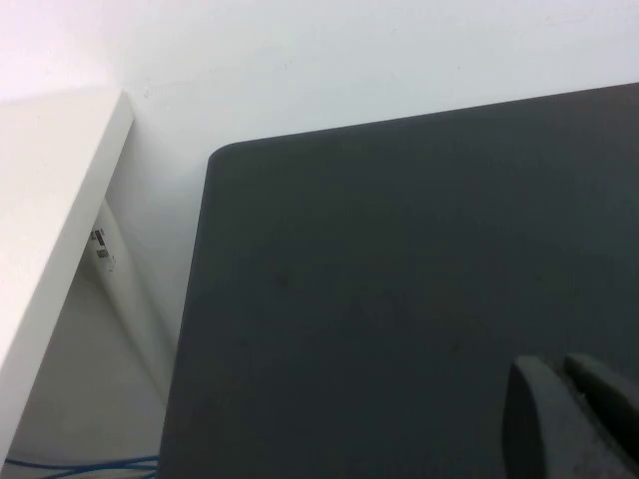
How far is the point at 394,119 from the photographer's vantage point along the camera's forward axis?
0.666 m

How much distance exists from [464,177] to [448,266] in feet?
0.419

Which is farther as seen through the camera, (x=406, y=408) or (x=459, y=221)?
(x=459, y=221)

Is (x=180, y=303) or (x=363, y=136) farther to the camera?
(x=180, y=303)

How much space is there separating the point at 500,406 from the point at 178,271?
488 millimetres

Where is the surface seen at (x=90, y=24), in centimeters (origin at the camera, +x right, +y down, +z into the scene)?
(-21.6, -20.7, 57.3)

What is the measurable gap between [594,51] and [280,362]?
0.486m

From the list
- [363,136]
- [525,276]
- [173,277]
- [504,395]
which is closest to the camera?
[504,395]

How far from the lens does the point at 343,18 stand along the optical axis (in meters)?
0.595

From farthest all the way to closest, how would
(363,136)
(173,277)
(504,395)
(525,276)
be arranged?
(173,277), (363,136), (525,276), (504,395)

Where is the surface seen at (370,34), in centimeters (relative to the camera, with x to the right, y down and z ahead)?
(4.9, -21.0, 60.7)

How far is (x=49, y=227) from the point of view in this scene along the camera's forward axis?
1.514 ft

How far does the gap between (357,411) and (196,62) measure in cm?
39.1

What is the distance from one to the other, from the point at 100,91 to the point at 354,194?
28.5 cm

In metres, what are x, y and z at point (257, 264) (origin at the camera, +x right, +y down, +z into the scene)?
(-0.053, 0.016, 0.499)

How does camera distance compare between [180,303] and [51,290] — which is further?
[180,303]

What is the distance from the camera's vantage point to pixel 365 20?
0.598 m

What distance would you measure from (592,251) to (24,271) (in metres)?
0.416

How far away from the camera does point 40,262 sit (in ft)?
1.410

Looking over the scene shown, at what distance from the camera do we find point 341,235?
0.518 metres

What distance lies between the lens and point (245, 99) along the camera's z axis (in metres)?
0.632

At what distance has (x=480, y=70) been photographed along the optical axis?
0.645 m

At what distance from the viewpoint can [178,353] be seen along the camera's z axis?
43.5 cm
